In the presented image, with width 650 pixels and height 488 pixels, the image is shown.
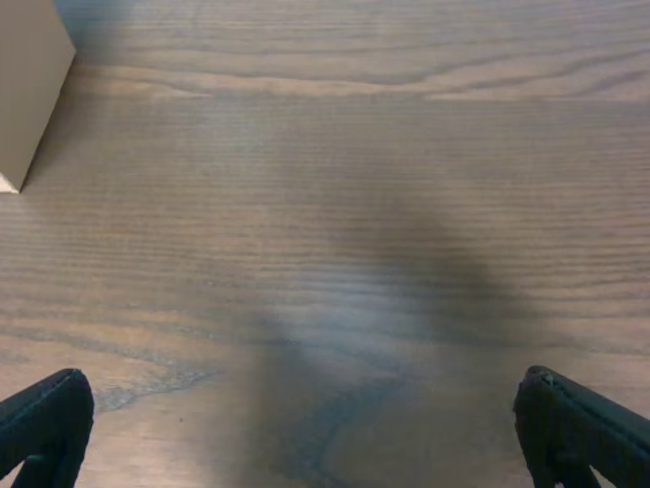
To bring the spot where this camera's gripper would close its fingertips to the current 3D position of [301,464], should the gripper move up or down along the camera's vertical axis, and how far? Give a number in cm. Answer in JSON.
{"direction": "down", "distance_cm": 5.2}

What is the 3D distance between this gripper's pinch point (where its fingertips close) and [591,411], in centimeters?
5.4

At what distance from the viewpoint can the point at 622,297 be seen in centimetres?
21.4

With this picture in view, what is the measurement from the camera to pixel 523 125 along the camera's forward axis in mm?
274

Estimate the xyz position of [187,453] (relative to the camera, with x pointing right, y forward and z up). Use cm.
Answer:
(-5.5, 17.2, -8.4)

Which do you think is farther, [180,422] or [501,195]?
[501,195]

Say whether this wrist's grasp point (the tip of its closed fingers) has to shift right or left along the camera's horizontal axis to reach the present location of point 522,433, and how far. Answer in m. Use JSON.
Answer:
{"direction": "right", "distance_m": 0.048}

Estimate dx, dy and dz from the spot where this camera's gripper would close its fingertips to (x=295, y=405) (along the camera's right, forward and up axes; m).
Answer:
(-0.007, 0.089, -0.033)

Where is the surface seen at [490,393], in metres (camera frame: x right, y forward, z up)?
(0.070, 0.189, -0.063)

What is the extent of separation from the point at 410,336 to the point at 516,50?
9.09 inches

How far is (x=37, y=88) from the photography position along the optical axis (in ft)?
0.846

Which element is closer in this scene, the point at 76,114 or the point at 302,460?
the point at 302,460

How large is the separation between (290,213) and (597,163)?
0.586 ft

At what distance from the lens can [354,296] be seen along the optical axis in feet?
0.692

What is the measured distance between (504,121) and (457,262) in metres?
0.110

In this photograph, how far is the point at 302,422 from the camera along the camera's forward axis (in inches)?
7.10

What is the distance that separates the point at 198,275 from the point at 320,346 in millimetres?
70

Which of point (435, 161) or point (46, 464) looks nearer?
point (46, 464)

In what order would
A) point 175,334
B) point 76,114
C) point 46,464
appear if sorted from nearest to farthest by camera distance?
point 46,464
point 175,334
point 76,114

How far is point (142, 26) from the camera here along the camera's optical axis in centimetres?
32.6

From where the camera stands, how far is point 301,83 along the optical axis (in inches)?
11.53

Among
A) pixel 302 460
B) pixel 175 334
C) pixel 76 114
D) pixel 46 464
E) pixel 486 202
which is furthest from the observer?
pixel 76 114

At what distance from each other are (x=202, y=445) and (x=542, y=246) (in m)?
0.186

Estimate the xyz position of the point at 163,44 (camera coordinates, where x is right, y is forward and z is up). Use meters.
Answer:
(-0.119, 0.314, 0.147)

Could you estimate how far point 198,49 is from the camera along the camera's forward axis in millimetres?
310

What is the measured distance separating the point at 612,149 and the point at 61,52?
357mm

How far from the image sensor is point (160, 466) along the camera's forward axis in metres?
0.170
